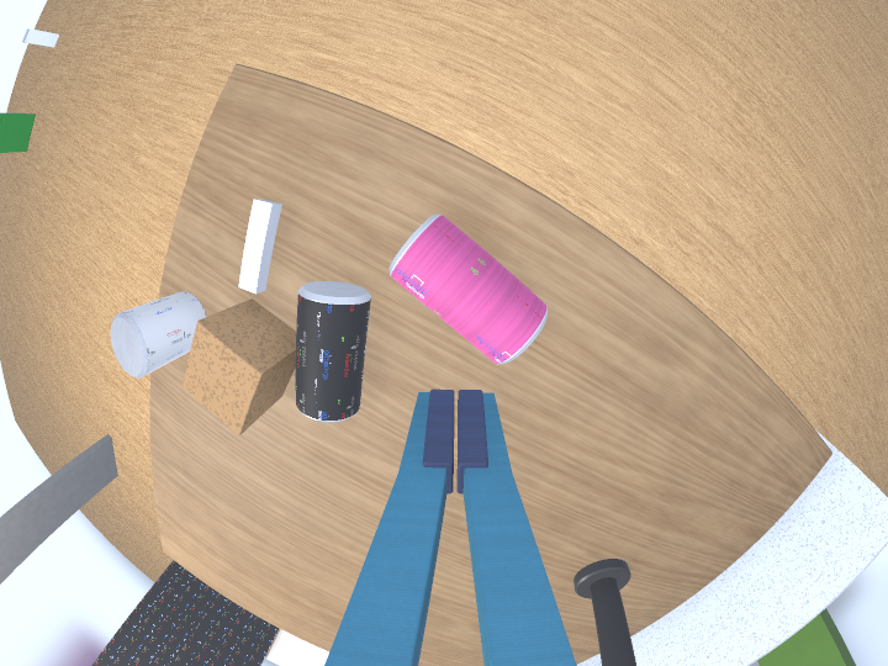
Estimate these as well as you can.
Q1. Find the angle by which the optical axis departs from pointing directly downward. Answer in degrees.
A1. 19 degrees.

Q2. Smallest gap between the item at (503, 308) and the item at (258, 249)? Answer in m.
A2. 0.139 m.

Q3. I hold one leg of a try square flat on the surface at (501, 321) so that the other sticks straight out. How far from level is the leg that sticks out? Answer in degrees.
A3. 84 degrees.

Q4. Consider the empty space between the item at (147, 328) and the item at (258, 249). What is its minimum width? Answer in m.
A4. 0.080 m.

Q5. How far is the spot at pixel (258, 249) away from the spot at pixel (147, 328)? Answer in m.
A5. 0.147 m.

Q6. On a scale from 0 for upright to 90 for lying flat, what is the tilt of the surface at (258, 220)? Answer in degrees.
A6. 90 degrees.

